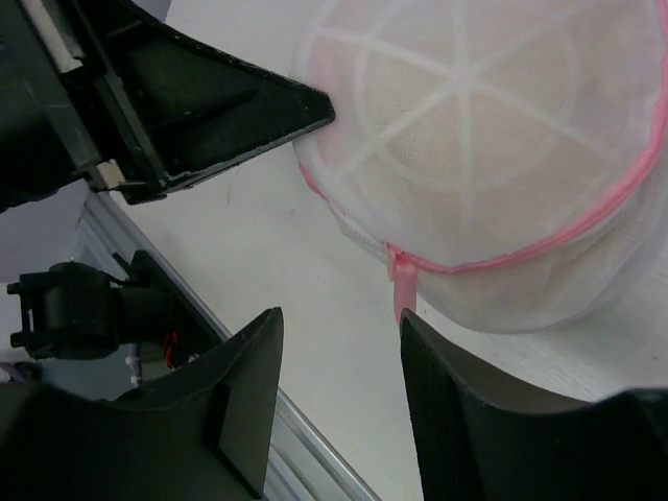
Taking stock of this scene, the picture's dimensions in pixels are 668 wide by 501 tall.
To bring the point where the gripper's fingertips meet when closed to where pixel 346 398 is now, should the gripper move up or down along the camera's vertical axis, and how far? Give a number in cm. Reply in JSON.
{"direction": "down", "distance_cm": 10.0}

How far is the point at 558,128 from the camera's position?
0.159m

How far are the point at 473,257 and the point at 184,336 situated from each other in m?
0.376

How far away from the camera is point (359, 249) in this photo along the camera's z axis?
1.122 ft

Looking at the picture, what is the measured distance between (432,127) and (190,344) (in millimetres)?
384

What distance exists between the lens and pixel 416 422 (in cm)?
11.3

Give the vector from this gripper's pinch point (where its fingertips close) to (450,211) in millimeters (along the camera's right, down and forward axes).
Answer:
(49, -38, 32)

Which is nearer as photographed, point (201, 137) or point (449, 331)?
point (201, 137)

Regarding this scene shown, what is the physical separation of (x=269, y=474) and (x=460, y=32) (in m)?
0.382

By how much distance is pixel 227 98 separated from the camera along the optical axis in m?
0.178

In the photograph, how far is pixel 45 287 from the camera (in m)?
0.370

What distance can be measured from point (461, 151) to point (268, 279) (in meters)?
0.272

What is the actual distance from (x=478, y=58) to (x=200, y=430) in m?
0.163

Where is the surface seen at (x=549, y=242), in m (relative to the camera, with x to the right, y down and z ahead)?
(0.088, -0.006, 0.174)

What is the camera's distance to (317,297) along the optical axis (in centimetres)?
36.5

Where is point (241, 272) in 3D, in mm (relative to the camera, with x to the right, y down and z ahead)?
(-105, 17, 429)

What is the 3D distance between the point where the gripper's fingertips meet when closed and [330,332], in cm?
21.1

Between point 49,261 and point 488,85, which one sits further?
point 49,261

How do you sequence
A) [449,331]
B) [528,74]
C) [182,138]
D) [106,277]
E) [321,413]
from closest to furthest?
[528,74], [182,138], [449,331], [321,413], [106,277]

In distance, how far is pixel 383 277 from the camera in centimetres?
32.7

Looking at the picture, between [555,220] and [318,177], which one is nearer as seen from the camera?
[555,220]

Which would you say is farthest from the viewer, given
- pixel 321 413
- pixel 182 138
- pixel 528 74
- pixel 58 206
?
pixel 58 206

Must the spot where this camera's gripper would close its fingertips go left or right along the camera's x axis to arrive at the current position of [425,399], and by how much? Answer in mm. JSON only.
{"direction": "right", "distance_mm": 22}

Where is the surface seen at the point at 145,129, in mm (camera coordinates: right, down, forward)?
(-79, -51, 163)

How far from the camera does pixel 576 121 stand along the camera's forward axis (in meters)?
0.158

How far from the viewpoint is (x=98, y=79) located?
15.6 centimetres

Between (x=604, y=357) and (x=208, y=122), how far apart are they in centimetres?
24.8
